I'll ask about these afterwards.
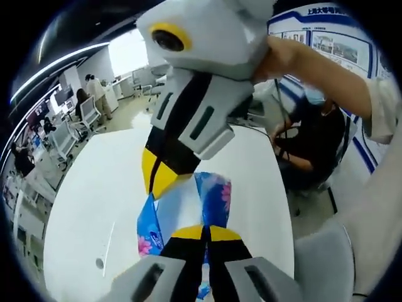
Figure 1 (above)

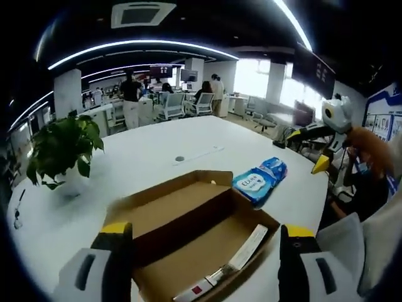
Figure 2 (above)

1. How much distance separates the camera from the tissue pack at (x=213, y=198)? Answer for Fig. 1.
121mm.
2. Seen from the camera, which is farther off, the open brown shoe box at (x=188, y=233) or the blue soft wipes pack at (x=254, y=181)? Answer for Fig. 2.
The blue soft wipes pack.
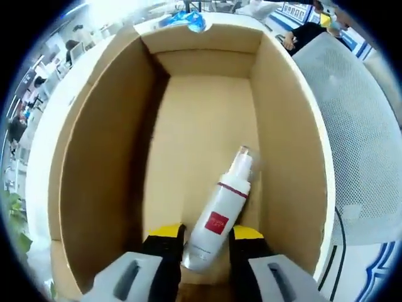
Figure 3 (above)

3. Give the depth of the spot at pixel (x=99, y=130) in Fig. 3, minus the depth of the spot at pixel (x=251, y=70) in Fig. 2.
-3762mm.
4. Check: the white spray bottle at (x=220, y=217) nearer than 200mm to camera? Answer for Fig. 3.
Yes.
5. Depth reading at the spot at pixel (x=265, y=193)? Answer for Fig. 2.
376mm.
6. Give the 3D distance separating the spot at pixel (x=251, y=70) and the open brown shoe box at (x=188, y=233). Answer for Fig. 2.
5364mm.
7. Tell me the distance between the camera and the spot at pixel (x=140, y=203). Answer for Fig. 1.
385mm.
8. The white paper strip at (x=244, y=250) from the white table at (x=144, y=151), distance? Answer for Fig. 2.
597mm.
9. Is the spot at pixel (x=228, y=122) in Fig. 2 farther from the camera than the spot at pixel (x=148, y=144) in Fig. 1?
Yes.
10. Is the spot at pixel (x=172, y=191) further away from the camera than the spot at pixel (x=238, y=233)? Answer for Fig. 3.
Yes.
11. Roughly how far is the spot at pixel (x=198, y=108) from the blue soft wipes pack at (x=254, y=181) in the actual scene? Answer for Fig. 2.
2723mm.
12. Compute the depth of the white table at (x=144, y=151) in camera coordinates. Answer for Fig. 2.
606mm.
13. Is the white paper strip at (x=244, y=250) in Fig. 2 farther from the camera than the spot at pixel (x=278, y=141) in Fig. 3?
Yes.
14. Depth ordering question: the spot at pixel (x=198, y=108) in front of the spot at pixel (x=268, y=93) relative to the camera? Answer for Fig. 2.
Yes.
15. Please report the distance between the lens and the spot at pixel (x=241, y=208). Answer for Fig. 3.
99mm.
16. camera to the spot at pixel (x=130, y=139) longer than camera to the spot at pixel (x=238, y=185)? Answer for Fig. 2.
Yes.
